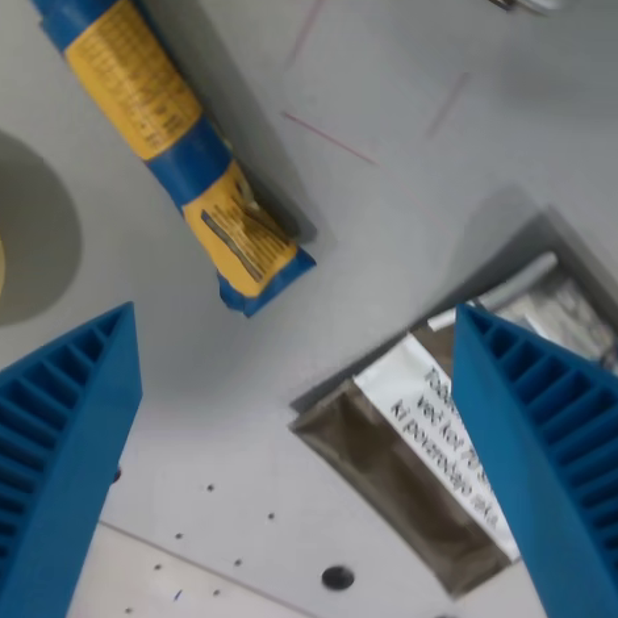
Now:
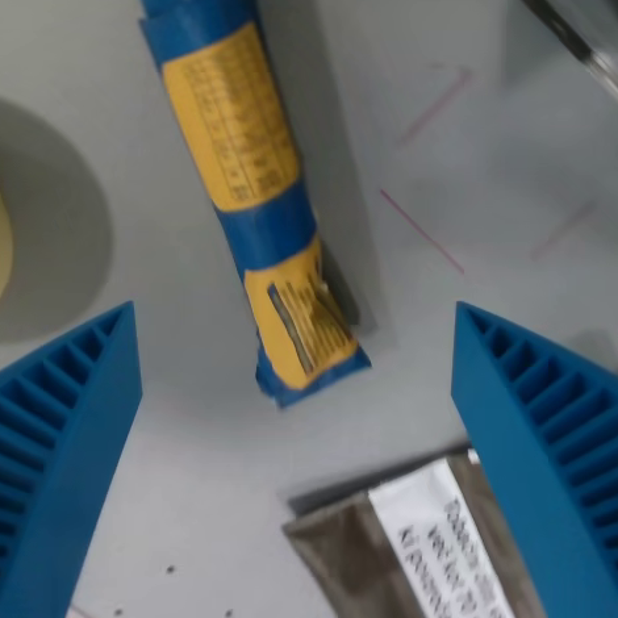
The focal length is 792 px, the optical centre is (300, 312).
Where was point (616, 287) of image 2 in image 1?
[510, 142]
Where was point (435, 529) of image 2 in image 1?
[422, 398]
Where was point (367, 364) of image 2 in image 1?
[313, 264]
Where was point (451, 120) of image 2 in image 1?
[321, 35]
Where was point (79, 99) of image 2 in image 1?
[17, 102]
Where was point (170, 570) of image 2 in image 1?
[209, 488]
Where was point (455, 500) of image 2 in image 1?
[432, 369]
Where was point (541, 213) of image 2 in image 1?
[423, 95]
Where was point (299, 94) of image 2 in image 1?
[189, 48]
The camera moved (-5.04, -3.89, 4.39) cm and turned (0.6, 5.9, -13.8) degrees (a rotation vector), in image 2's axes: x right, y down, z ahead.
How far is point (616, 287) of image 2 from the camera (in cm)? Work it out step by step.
Match in image 1: (510, 142)
Lens distortion: small
Corrected for the turn = (510, 142) rotated by (-0.6, -5.9, 13.8) degrees = (457, 198)
Disparity in x = 457 - 616 = -159 px
Pixels from centre = 457 - 300 = 157 px
Depth = (focal length × move right - pixels from centre × move ahead) / disparity = (792 × (-5.04) - 157 × 4.39) / (-159) = (-3991.68 - 689.23) / (-159) = -4680.91 / (-159) = 29.4 cm
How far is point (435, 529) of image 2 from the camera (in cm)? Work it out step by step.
Match in image 1: (422, 398)
Lens distortion: small
Corrected for the turn = (422, 398) rotated by (-0.6, -5.9, 13.8) degrees = (316, 422)
Disparity in x = 316 - 435 = -119 px
Pixels from centre = 316 - 300 = 16 px
Depth = (focal length × move right - pixels from centre × move ahead) / disparity = (792 × (-5.04) - 16 × 4.39) / (-119) = (-3991.68 - 70.24) / (-119) = -4061.92 / (-119) = 34.1 cm
